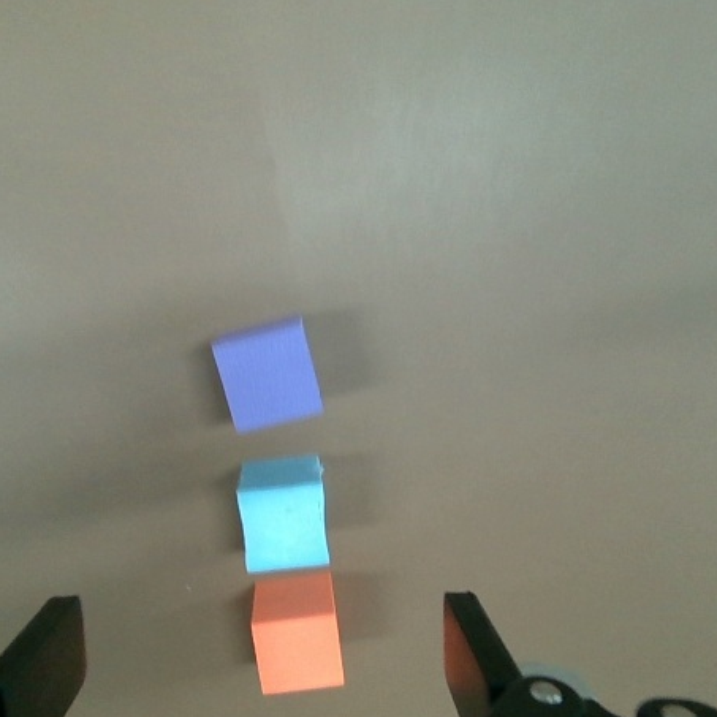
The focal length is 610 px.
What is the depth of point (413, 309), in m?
0.451
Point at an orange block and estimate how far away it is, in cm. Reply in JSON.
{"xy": [295, 630], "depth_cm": 44.9}
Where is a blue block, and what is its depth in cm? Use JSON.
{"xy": [280, 496], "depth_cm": 42.8}
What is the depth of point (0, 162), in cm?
42.2
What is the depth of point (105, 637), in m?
0.514
